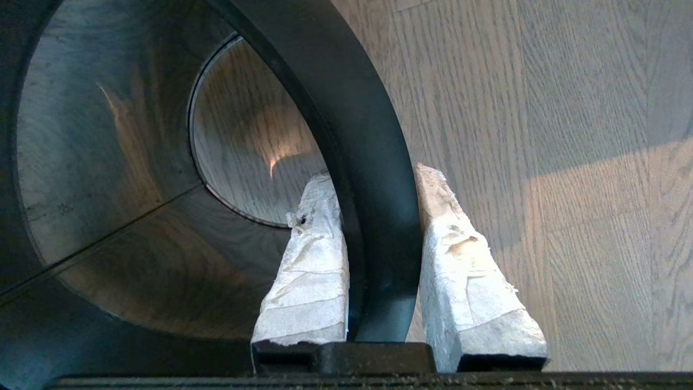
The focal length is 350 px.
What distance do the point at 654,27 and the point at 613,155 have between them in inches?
5.60

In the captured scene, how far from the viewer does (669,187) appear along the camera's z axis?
1.423 ft

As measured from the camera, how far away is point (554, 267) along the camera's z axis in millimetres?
473

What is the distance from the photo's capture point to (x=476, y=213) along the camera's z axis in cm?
45.1

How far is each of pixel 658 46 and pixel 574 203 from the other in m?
0.195

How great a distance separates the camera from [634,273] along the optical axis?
0.471 m

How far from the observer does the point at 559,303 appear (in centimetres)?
49.0

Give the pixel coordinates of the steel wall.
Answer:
(108,136)

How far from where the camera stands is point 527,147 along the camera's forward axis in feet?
1.386

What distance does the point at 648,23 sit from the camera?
0.377 m

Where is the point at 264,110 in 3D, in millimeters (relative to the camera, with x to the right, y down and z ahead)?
(-97, -101, 404)

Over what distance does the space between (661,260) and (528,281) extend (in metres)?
0.177

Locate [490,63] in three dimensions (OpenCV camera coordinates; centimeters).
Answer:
(16.2, -15.2, 39.4)

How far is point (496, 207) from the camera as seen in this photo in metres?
0.449

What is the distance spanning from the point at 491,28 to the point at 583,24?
3.94 inches
